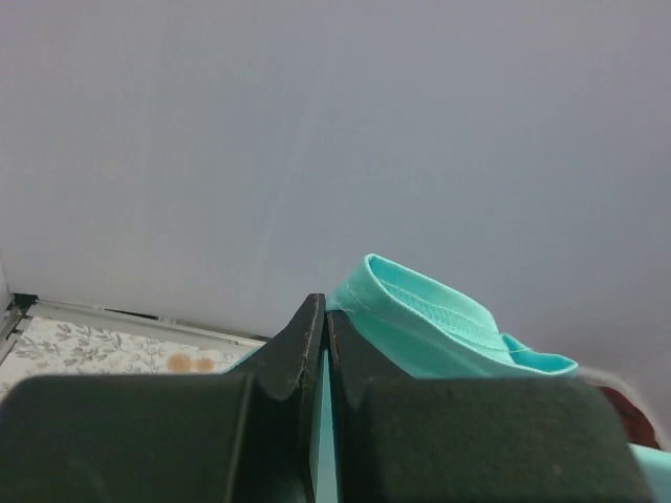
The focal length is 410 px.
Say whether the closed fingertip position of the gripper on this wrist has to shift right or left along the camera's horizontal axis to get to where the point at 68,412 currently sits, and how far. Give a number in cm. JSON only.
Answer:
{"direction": "left", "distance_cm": 1.8}

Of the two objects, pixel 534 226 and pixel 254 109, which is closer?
pixel 254 109

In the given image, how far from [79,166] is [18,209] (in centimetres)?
12.7

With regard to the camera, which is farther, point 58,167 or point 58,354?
point 58,354

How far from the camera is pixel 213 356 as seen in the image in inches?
27.84

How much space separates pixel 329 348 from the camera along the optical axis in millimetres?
100

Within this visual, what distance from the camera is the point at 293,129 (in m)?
0.52

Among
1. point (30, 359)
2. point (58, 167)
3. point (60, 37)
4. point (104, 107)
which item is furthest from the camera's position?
point (30, 359)

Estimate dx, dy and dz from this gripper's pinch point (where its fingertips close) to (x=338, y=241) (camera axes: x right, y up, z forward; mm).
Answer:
(18, 39, 487)

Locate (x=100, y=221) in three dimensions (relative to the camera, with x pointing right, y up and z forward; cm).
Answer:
(-33.2, 4.9, 59.8)

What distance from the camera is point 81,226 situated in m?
0.60

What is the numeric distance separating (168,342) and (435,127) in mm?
543

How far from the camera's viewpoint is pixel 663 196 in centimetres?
58.3

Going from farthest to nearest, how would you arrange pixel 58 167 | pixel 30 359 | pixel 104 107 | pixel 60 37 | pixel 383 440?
1. pixel 30 359
2. pixel 58 167
3. pixel 104 107
4. pixel 60 37
5. pixel 383 440

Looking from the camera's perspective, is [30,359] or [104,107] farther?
[30,359]

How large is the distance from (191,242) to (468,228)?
423 millimetres

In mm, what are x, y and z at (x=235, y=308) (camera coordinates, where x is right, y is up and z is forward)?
(-163, -95, 733)

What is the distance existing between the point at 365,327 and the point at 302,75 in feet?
1.37

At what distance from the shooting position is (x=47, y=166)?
1.755 feet

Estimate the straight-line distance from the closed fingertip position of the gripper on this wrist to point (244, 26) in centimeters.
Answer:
40.8

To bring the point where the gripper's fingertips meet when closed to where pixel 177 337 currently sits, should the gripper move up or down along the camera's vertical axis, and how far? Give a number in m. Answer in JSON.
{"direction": "down", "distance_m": 0.125}

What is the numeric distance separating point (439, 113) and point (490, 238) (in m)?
0.22

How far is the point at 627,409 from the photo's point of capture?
75.1cm

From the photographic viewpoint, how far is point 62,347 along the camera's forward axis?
0.63 m

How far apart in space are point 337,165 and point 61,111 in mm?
343

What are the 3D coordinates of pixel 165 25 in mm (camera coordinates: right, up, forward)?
(-175, 248, 439)

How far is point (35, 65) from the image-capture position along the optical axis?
0.45m
